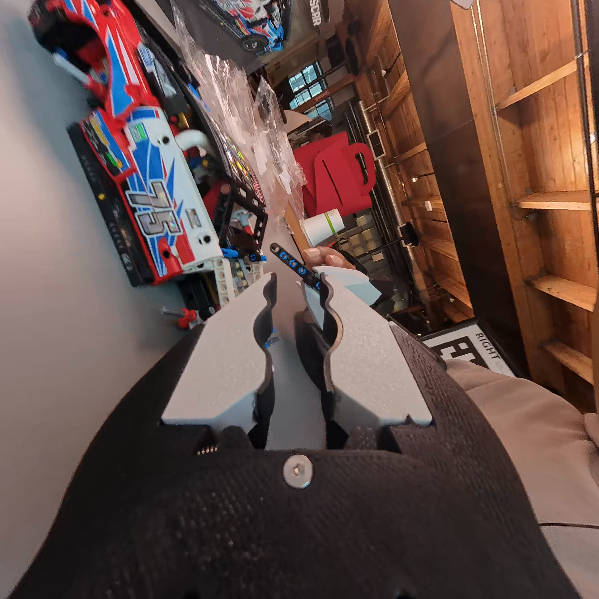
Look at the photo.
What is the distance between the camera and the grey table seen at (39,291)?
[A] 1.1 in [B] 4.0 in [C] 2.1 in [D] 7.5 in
[B] 4.0 in
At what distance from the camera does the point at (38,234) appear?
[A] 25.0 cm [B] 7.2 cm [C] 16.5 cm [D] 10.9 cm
[D] 10.9 cm
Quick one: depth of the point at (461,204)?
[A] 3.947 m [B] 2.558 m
[A] 3.947 m
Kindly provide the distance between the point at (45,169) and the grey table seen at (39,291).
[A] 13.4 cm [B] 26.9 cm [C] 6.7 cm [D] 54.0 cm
[C] 6.7 cm
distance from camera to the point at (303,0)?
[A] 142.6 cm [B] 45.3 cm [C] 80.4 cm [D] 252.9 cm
[B] 45.3 cm
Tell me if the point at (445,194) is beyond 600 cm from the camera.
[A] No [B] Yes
[A] No
